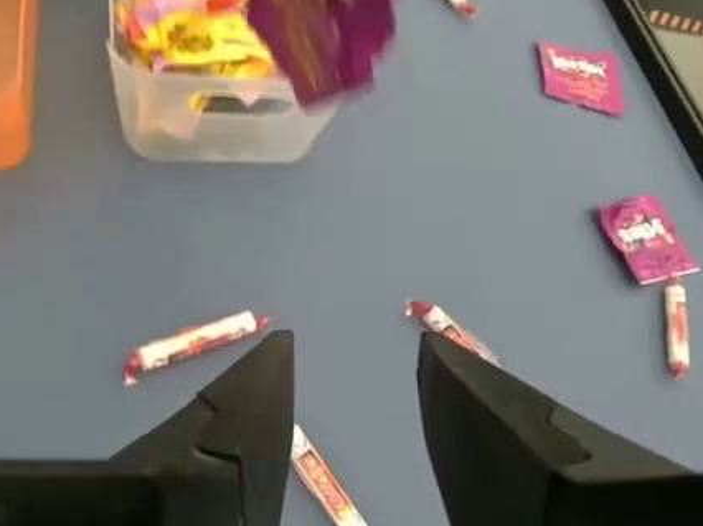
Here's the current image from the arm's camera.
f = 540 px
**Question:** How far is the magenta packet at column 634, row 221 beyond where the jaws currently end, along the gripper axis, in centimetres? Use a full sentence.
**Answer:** The along-axis distance from the fingertips to the magenta packet at column 634, row 221 works out to 31.2 centimetres.

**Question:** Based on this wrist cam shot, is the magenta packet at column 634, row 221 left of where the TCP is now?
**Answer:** No

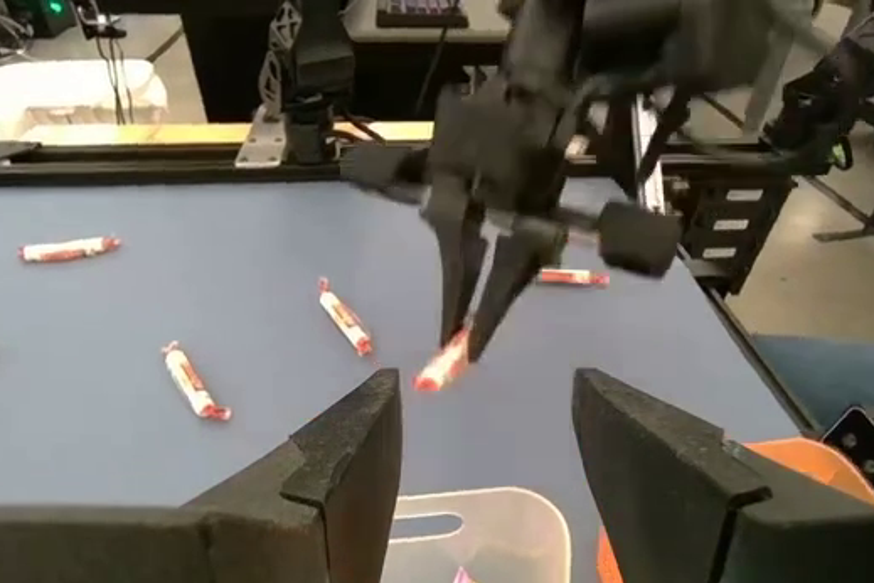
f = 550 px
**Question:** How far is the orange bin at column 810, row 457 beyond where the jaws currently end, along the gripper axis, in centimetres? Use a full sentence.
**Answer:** The along-axis distance from the fingertips to the orange bin at column 810, row 457 works out to 13.9 centimetres.

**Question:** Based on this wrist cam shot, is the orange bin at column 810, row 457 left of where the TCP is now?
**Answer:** No

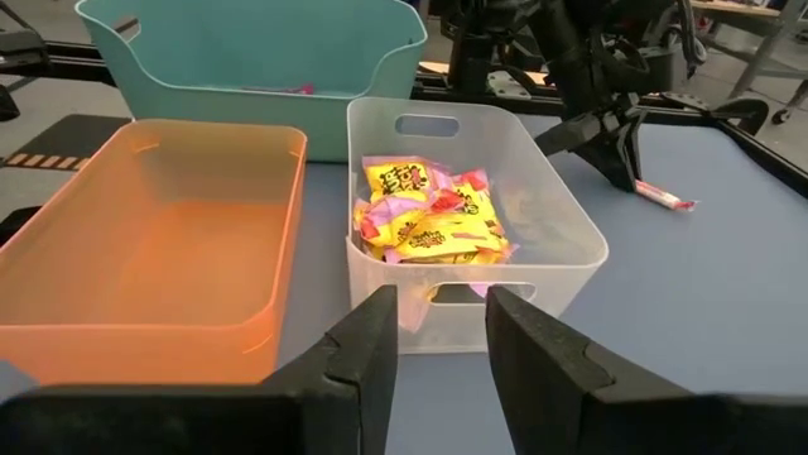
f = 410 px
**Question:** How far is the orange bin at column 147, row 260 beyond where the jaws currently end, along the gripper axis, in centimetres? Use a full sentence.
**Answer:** The along-axis distance from the fingertips to the orange bin works out to 15.6 centimetres.

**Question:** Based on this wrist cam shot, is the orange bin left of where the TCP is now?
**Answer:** Yes

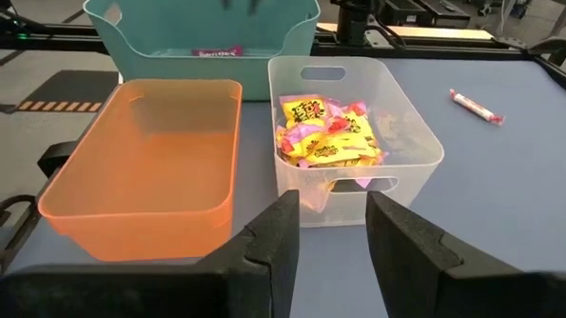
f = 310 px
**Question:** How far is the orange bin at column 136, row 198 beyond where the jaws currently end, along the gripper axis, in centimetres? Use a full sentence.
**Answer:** The along-axis distance from the fingertips to the orange bin works out to 16.0 centimetres.

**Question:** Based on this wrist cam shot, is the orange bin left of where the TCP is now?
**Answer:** Yes

